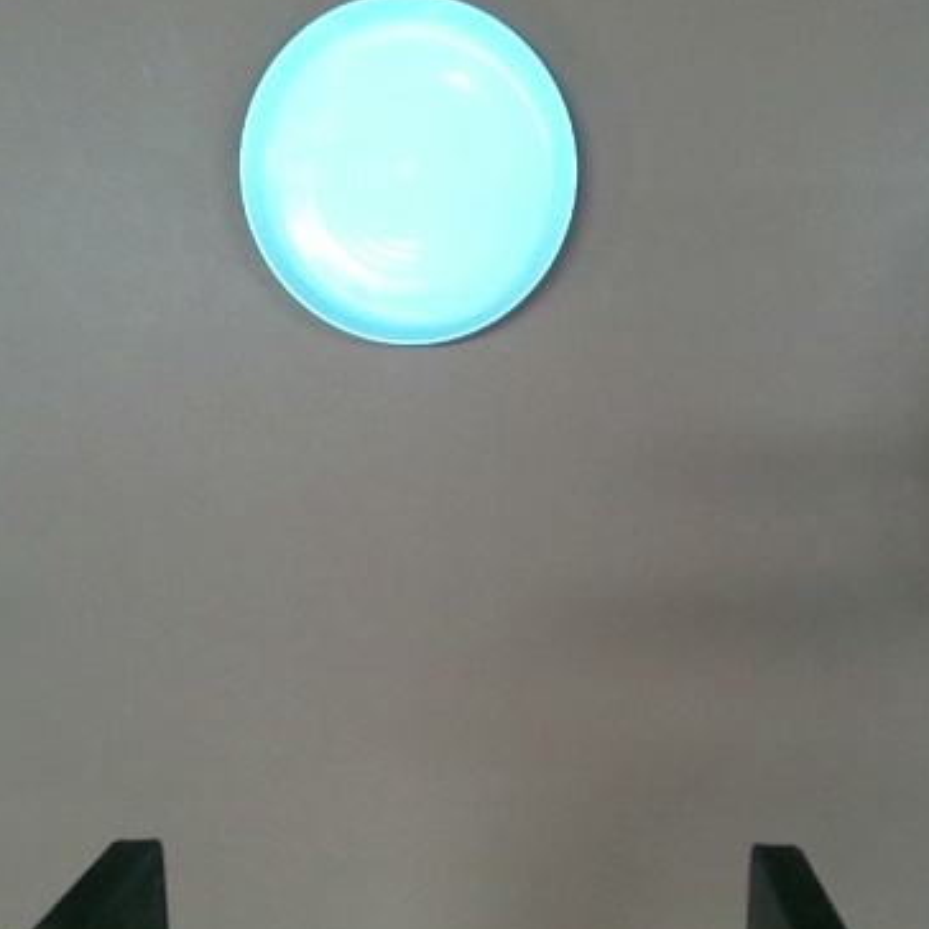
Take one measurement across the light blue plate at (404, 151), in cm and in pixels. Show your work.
Physical size ≈ 18.4 cm
Edges: (241, 168), (575, 168)
Apparent size = 575 - 241 = 334 px
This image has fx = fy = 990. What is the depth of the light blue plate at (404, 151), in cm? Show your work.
Depth = focal length · physical size / apparent size = 990 · 18.4 / 334 = 54.5 cm
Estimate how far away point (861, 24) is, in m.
0.543
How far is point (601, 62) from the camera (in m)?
0.547
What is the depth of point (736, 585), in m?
0.603
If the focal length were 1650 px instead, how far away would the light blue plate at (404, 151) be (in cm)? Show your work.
Depth = focal length · physical size / apparent size = 1650 · 18.4 / 334 = 90.9 cm
